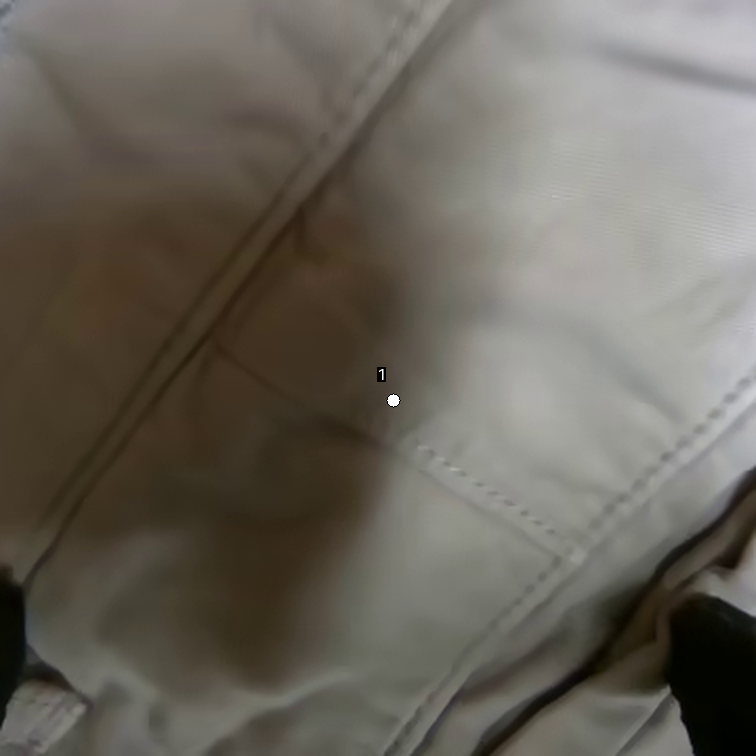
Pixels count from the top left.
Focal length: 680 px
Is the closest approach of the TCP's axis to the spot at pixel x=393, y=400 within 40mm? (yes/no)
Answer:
Yes.
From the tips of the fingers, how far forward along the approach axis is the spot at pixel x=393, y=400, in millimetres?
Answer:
Roughly 11mm.
